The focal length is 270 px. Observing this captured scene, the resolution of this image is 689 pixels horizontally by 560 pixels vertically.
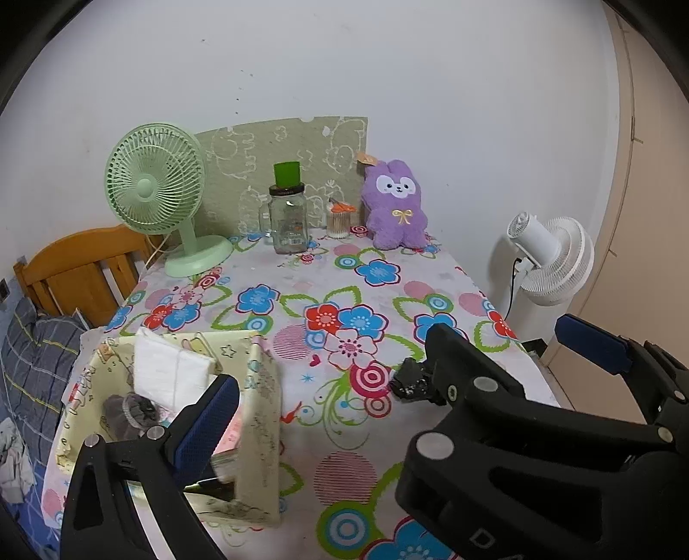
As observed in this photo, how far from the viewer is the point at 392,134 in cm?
54.7

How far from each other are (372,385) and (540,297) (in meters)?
0.618

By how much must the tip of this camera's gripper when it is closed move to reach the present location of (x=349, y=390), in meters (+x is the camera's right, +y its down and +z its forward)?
(0.002, 0.066, 0.158)

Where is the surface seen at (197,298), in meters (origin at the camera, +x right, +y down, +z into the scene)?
(-0.272, -0.005, 0.425)

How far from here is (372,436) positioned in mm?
243

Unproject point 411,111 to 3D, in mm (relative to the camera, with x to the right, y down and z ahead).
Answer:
(156, -461, 512)

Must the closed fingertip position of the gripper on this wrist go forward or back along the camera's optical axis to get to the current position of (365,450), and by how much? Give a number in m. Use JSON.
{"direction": "forward", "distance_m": 0.099}

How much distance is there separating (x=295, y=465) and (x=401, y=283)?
33.8 centimetres

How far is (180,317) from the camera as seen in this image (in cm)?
38.5

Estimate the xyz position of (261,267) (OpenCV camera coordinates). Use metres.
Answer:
(-0.172, -0.068, 0.507)

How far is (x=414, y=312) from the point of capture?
0.396 m

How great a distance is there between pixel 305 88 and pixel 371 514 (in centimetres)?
73.2

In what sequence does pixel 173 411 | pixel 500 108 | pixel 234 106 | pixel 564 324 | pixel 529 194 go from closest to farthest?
pixel 564 324 → pixel 173 411 → pixel 234 106 → pixel 500 108 → pixel 529 194

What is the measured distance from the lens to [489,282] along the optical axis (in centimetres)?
86.9

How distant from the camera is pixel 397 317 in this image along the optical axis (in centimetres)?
38.7

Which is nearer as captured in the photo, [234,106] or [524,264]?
[234,106]

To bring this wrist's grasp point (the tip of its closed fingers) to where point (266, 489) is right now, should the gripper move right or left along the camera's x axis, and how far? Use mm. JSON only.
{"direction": "left", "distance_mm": 58}

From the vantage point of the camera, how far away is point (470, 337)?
0.353 metres

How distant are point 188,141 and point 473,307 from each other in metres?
0.553

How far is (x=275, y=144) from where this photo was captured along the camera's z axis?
20.71 inches

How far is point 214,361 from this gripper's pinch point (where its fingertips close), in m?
0.148

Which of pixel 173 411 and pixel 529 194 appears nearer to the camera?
pixel 173 411

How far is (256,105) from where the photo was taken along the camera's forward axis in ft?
1.503

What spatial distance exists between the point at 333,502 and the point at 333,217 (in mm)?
538

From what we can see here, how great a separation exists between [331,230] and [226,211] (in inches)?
11.06

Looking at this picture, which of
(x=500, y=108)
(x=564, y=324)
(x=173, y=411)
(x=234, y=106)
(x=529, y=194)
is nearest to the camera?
(x=564, y=324)

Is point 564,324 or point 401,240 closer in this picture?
point 564,324
